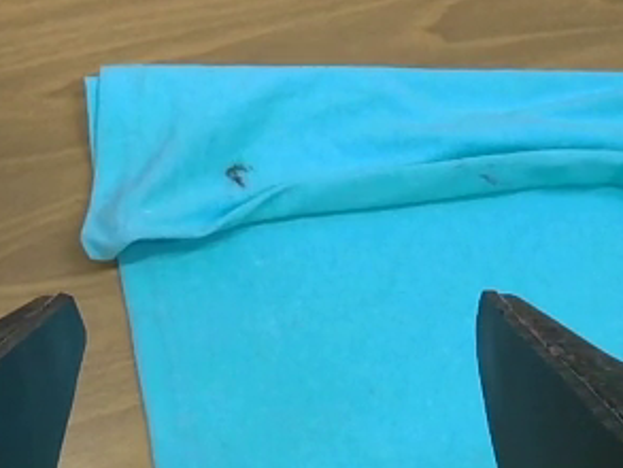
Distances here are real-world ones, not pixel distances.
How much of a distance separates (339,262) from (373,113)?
0.08 meters

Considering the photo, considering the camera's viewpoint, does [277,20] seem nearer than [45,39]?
No

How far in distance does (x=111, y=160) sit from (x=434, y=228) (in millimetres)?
146

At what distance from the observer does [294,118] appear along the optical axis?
381 mm

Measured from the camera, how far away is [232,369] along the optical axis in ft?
1.10

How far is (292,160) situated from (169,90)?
0.208 ft

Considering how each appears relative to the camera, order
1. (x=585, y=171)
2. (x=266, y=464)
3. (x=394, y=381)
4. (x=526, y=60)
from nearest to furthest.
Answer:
(x=266, y=464) < (x=394, y=381) < (x=585, y=171) < (x=526, y=60)

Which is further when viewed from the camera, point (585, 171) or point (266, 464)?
point (585, 171)

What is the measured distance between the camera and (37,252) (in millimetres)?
337

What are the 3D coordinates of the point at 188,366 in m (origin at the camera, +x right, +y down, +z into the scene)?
(-0.049, 0.053, 0.332)

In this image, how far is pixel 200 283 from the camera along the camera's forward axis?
346 millimetres

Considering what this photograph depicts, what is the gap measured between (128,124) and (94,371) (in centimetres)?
10.8

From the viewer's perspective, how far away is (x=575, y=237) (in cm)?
39.3

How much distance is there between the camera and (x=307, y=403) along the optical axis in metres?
0.34

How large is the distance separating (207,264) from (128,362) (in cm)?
5.2

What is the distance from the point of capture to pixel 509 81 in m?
0.41

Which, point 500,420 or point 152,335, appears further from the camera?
point 152,335

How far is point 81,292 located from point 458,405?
162 millimetres

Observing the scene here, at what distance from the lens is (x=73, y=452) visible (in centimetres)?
31.2

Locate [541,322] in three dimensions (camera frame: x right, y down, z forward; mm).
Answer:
(34, 13, 123)

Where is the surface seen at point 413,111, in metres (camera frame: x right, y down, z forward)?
(0.048, -0.058, 0.395)

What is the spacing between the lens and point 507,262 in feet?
1.25

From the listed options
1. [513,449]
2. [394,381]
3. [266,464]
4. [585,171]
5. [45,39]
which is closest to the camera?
[513,449]
